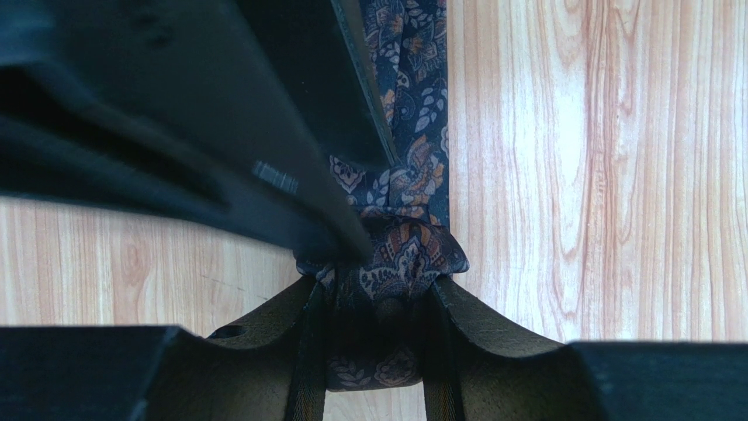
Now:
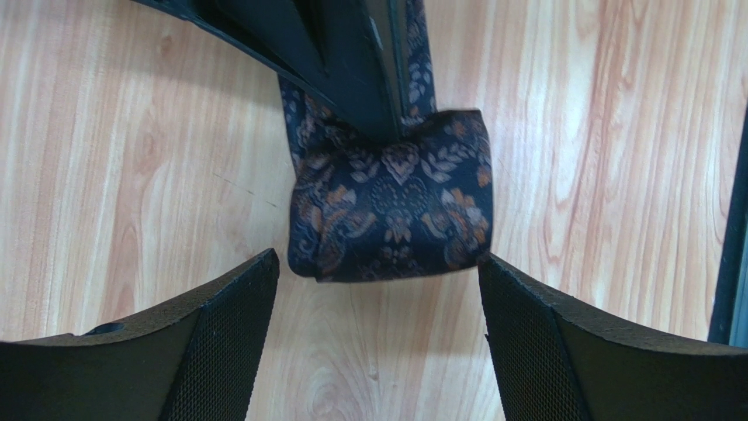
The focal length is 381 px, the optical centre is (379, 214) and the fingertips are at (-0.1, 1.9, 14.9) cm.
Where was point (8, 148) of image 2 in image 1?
[5, 278]
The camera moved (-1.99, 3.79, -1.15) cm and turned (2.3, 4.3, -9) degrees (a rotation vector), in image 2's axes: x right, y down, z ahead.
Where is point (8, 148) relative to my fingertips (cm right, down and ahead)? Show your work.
Same point in image 1: (5, 278)
Lens distortion: small
Without the rotation = (5, 278) rotated by (-2.3, -4.3, 9) degrees = (-65, 233)
Disparity in y = 233 - 148 = 85 px
Pixels from centre = 233 - 214 = 19 px
Depth = (focal length * move down - pixels from centre * move ahead) / disparity = (381 * 3.79 - 19 * (-1.15)) / 85 = (1443.99 - (-21.85)) / 85 = 1465.84 / 85 = 17.2 cm
Right of the camera: about -17.0 cm
Down from the camera: about -3.0 cm
Offset = (right, down, depth) - fingertips = (-17.0, -3.0, 17.2) - (-0.1, 1.9, 14.9) = (-16.9, -4.9, 2.3) cm
Between the fingers? no
